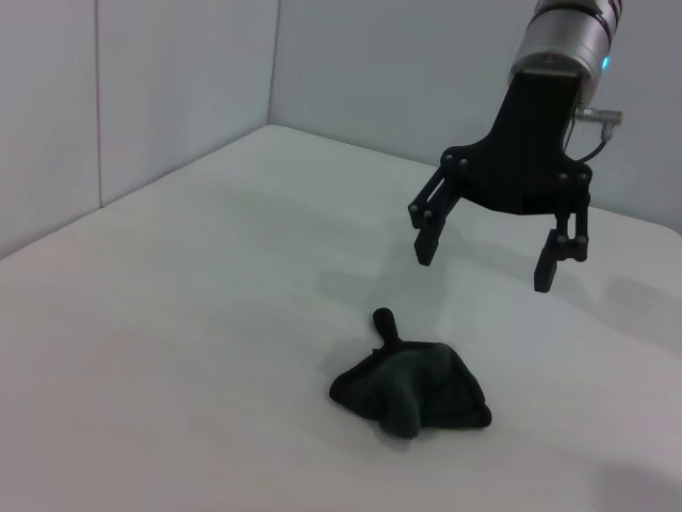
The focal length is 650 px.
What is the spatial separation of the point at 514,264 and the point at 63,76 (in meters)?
0.472

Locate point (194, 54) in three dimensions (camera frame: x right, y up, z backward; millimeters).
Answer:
(-153, 225, -720)

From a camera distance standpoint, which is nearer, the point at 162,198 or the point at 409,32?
the point at 162,198

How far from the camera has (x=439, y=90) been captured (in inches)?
33.91

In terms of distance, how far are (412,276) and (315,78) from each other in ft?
1.295

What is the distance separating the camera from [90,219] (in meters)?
0.637

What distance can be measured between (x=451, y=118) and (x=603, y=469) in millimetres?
546

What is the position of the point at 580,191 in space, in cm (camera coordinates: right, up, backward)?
(16.3, 4.5, -43.3)

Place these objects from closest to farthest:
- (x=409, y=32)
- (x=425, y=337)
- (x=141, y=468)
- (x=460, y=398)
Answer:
(x=141, y=468) < (x=460, y=398) < (x=425, y=337) < (x=409, y=32)

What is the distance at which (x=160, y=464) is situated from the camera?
15.30 inches

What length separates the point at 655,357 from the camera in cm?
57.9

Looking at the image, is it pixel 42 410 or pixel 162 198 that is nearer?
pixel 42 410

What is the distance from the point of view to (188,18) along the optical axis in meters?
0.686

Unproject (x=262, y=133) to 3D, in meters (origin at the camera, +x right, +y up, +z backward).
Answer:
(-0.102, 0.179, -0.929)

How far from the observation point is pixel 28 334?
0.474 meters

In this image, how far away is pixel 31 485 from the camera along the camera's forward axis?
362 millimetres

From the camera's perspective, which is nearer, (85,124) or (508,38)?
(85,124)

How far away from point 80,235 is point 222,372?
233mm

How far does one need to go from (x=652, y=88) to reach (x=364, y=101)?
0.358m

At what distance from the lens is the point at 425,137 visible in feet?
2.954

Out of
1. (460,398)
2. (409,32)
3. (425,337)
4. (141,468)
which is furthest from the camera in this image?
(409,32)

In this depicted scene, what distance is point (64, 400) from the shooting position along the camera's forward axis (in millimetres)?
422

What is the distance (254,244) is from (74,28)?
9.64 inches
